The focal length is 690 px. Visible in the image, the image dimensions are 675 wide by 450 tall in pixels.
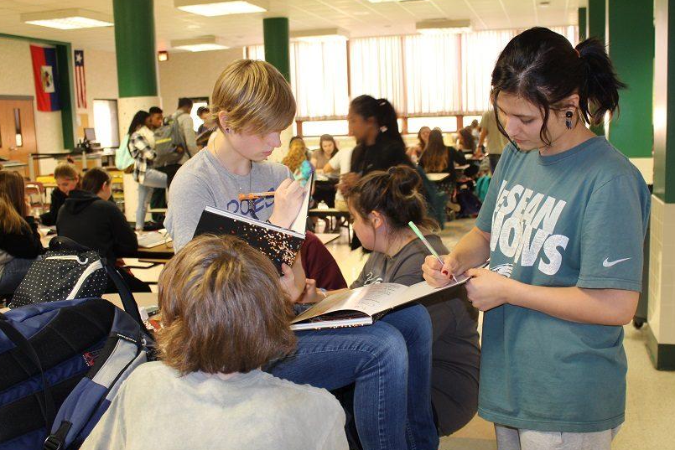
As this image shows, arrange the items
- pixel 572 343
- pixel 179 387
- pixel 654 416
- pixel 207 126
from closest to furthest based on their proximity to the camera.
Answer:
pixel 179 387, pixel 572 343, pixel 207 126, pixel 654 416

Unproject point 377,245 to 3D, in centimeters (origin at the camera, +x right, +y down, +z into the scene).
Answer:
(14, 7, 243)

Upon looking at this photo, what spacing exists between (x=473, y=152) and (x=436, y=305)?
11.1 meters

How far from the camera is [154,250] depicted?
13.3ft

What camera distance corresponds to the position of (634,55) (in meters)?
6.78

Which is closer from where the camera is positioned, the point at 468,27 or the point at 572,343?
the point at 572,343

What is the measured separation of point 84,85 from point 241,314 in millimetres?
17464

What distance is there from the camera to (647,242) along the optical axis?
4.14m

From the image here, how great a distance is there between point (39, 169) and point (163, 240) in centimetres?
1281

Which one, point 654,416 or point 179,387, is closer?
point 179,387

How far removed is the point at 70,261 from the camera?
2.26m

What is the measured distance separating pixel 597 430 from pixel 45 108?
16.7 m

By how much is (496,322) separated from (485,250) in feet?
0.84

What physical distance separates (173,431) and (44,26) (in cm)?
1391

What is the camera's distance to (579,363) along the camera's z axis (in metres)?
1.39

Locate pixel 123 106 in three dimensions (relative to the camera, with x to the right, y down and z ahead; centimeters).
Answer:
(-279, -154, 909)

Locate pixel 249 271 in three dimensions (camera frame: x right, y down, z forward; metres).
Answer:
(-0.15, 0.08, 1.19)

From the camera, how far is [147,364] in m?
1.25

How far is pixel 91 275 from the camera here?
88.1 inches

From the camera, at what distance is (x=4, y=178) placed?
14.0 feet

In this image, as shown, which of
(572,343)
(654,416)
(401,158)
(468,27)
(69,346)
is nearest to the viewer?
(572,343)

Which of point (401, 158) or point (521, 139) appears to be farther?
point (401, 158)

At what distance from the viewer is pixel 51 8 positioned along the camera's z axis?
1172cm
